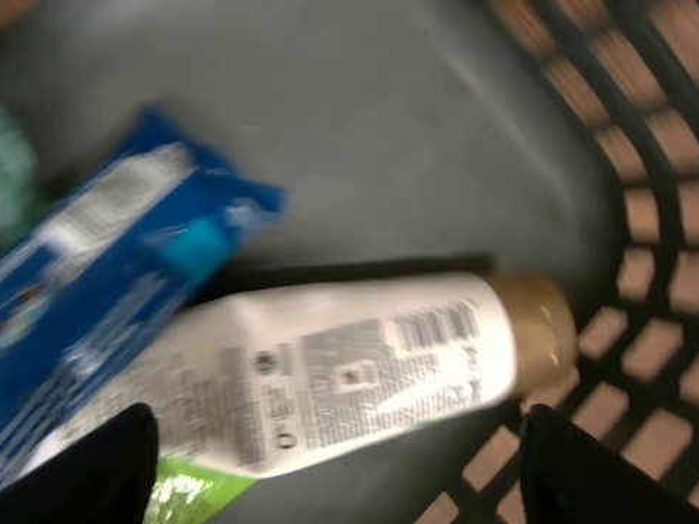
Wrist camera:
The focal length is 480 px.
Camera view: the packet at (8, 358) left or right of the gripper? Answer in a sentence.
Compared with the jaws, the packet at (8, 358) is off to the left.
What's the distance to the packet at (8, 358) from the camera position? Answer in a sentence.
The packet at (8, 358) appears at a camera distance of 12.6 centimetres.
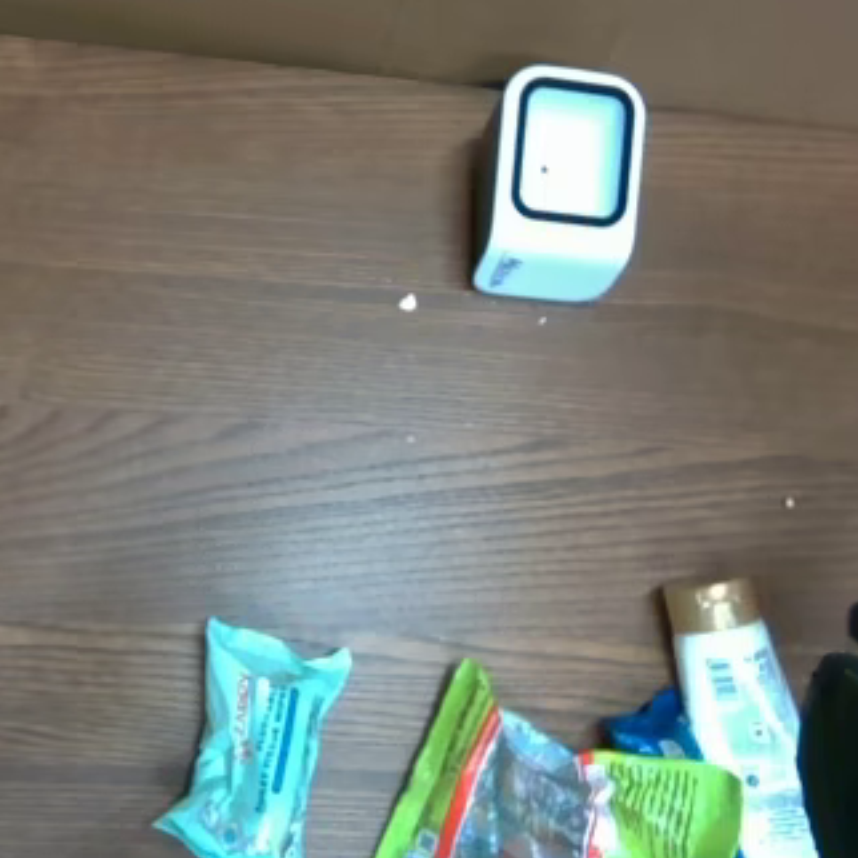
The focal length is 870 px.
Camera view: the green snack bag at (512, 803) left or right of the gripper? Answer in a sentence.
Compared with the jaws, the green snack bag at (512, 803) is off to the right.
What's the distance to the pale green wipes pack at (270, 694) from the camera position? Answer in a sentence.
The pale green wipes pack at (270, 694) appears at a camera distance of 43.6 centimetres.
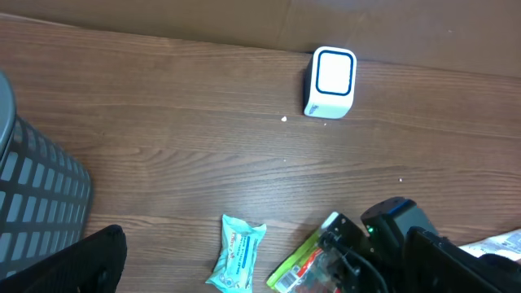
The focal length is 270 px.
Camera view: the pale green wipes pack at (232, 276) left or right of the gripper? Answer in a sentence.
Compared with the jaws, the pale green wipes pack at (232, 276) is off to the left.
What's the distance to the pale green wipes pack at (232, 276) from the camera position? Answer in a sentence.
The pale green wipes pack at (232, 276) appears at a camera distance of 42.0 centimetres.
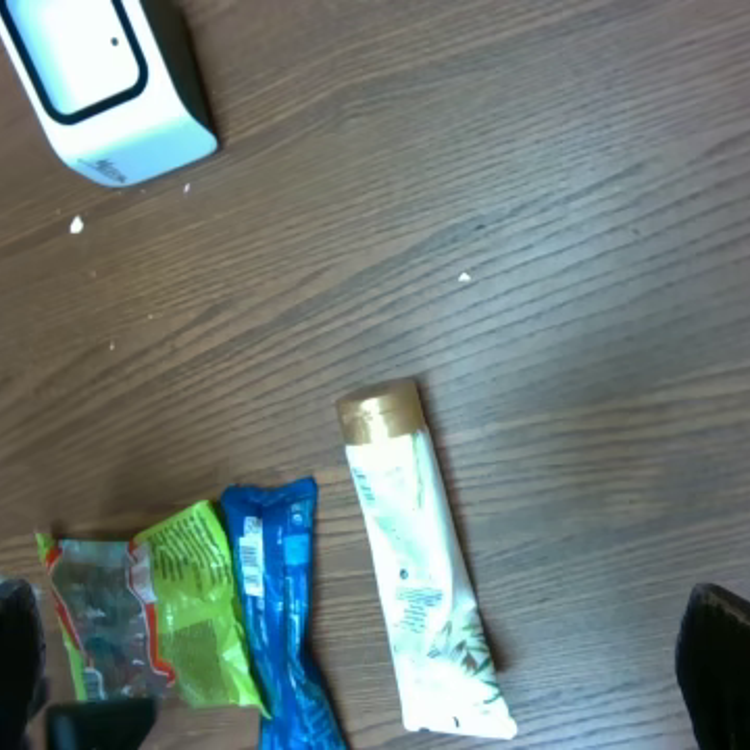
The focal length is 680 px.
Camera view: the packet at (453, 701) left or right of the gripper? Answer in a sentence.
Compared with the jaws, the packet at (453, 701) is off to the right.
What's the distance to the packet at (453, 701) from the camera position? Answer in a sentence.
The packet at (453, 701) appears at a camera distance of 38.3 centimetres.
